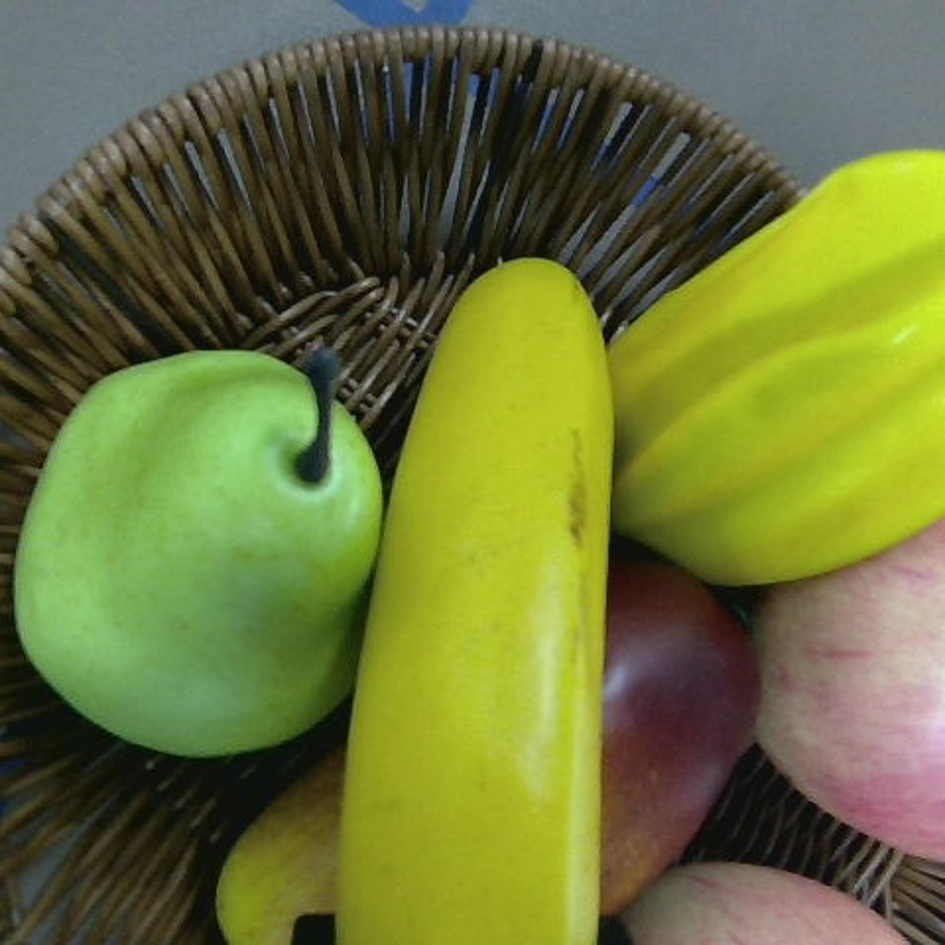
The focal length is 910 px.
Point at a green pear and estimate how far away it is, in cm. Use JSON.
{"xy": [195, 552], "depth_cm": 13.4}
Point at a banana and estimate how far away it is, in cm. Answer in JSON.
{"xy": [471, 806], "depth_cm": 11.4}
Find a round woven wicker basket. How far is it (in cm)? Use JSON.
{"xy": [319, 195], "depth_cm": 20.0}
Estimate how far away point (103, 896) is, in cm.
17.7
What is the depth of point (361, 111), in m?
0.193
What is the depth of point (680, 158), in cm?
20.7
